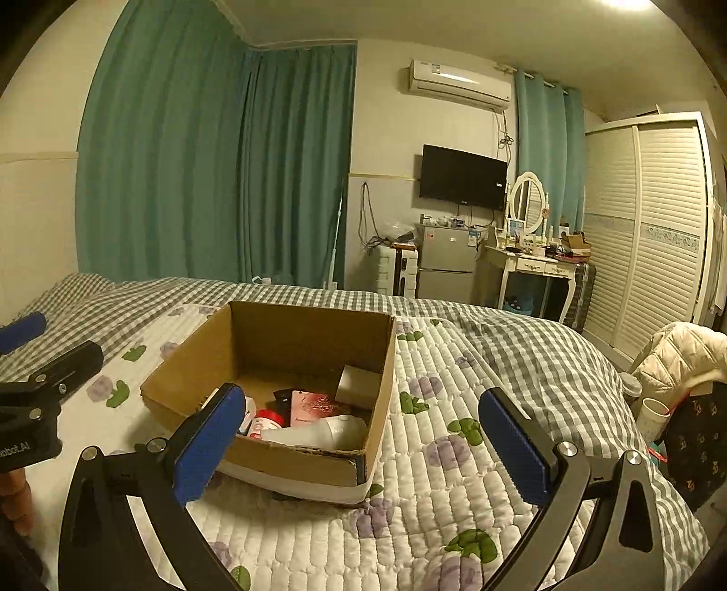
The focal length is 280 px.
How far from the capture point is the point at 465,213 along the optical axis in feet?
6.84

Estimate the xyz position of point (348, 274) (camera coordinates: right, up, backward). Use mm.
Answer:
(-119, 251, -2277)

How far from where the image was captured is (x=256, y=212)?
2150 mm

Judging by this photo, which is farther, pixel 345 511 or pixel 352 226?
pixel 352 226

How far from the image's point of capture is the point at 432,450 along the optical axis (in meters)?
0.25

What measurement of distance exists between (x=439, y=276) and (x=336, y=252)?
85.3 centimetres

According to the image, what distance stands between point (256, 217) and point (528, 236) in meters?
2.27

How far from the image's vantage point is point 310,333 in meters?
0.35

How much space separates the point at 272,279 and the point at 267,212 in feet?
1.87

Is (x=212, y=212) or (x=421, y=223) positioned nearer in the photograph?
(x=212, y=212)

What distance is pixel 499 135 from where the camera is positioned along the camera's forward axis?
74.25 inches

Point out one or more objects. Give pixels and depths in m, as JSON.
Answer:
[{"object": "white bottle", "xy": [326, 429], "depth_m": 0.232}, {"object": "pink flat pack", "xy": [316, 404], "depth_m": 0.307}, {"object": "quilt", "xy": [454, 477], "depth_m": 0.205}, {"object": "small red-and-white container", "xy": [268, 420], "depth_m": 0.269}]

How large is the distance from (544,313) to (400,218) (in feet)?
5.13

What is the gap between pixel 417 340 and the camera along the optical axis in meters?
0.46

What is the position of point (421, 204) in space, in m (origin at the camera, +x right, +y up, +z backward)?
(0.461, 0.795, -2.083)

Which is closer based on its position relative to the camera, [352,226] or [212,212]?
[212,212]

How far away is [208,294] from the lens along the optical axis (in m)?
0.57

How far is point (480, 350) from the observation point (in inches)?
15.54
